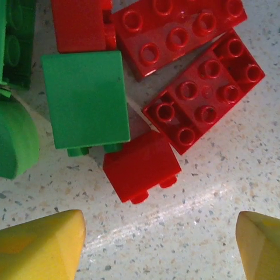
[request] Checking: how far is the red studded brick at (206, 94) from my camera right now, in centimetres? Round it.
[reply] Roughly 11 centimetres
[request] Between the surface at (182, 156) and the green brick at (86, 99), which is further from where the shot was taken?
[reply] The surface at (182, 156)
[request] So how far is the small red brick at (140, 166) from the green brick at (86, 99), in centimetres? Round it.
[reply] Roughly 4 centimetres
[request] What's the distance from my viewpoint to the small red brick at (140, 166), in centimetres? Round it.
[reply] Roughly 10 centimetres
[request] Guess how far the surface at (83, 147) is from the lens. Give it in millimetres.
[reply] Roughly 102 millimetres
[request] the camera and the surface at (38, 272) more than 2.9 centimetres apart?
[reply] Yes
